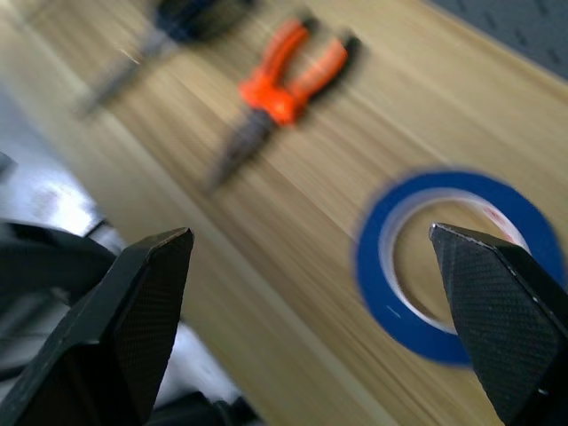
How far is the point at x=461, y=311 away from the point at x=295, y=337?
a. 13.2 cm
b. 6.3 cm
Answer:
a
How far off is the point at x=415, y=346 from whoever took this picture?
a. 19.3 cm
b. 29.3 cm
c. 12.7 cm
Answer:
a
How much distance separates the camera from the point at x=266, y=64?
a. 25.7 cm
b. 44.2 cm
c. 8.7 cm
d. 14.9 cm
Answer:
a
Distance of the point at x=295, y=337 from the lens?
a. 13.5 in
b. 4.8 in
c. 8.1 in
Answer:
c
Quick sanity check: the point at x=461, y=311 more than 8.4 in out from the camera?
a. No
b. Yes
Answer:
a
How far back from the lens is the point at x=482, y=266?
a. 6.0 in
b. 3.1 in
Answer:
b
